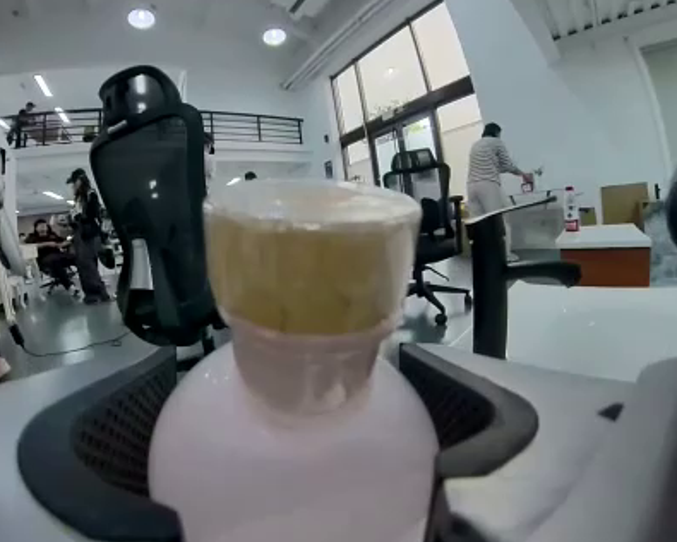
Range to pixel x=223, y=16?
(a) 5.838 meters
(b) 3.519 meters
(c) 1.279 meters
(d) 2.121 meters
b
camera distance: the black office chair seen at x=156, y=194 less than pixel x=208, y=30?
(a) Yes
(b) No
a
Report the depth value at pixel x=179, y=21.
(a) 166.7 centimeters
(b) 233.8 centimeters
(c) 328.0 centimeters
c
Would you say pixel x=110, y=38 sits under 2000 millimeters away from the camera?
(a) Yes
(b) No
b
